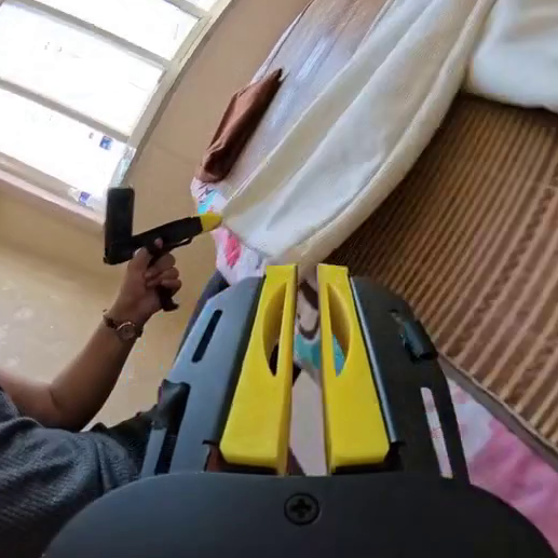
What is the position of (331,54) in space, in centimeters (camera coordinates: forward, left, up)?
(54.5, -10.6, 48.6)

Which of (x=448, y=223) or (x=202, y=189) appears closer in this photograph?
(x=448, y=223)

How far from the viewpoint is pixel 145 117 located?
1.431 meters

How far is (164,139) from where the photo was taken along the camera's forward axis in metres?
1.409

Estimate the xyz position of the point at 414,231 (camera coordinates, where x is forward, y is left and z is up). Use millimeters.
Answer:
(242, -117, 41)

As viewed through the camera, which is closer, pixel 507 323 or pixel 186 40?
pixel 507 323

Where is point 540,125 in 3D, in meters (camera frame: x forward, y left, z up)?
(0.162, -0.201, 0.121)

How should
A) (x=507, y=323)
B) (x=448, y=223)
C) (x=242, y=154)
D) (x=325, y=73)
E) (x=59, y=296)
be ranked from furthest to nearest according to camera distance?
(x=59, y=296), (x=242, y=154), (x=325, y=73), (x=448, y=223), (x=507, y=323)

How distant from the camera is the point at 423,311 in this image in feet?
0.697

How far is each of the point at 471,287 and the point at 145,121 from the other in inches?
68.88

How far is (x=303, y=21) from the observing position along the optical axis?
870 mm

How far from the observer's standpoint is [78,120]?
4.442 feet

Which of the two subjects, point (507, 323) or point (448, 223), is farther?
point (448, 223)

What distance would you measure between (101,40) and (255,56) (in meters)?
0.883

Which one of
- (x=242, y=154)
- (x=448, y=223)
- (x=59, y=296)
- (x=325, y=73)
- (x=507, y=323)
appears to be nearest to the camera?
(x=507, y=323)

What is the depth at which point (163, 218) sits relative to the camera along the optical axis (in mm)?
1584

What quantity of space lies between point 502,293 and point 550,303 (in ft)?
0.113

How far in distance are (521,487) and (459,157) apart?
0.254 meters

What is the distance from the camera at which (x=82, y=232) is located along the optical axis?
57.58 inches

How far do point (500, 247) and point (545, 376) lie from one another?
9.3cm

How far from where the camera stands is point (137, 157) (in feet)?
4.591

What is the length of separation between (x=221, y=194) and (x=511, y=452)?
30.63 inches

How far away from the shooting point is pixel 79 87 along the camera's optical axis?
1.290m
